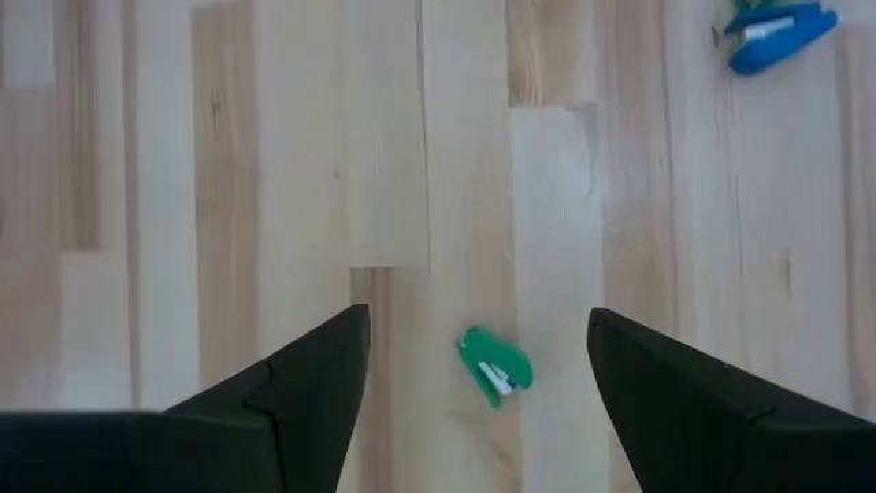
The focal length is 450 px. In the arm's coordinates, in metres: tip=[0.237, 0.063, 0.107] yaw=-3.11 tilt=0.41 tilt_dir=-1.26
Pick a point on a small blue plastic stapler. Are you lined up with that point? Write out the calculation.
Small blue plastic stapler: pixel (776, 29)
Going straight down, the gripper lands at: (488, 293)
Offset right in the picture ≈ 0.132 m
Offset up in the picture ≈ 0.121 m
Picture right, in the arm's axes = (cos(yaw), sin(yaw)) = (cos(-3.11), sin(-3.11)) = (-1.000, -0.032)
Picture up, in the arm's axes = (-sin(yaw), cos(yaw)) = (0.032, -1.000)
Move = offset right × picture right + offset up × picture up = 0.132 × (-1.000, -0.032) + 0.121 × (0.032, -1.000) = (-0.128, -0.125) m
New position = tip + move = (0.237, 0.063) + (-0.128, -0.125) = (0.109, -0.062) m
Distance to move = √((-0.128)² + (-0.125)²) = 0.179 m
Lined up (within 0.02 m)? 0.179 ≥ 0.02, so no
